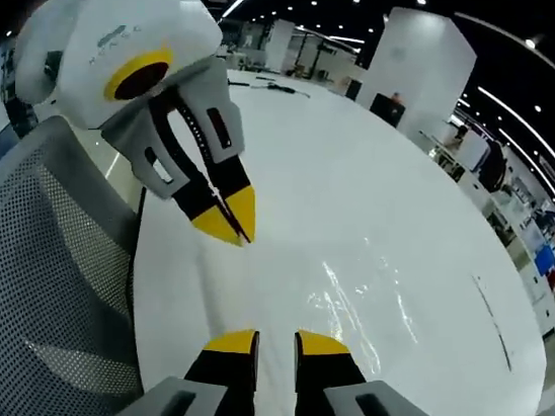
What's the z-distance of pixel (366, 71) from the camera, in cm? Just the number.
220.4
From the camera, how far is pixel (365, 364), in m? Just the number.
0.158
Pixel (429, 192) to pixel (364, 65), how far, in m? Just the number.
2.672
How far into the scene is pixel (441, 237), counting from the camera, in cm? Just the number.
37.2
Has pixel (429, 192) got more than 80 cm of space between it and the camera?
no
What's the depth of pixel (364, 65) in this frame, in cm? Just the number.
226.1
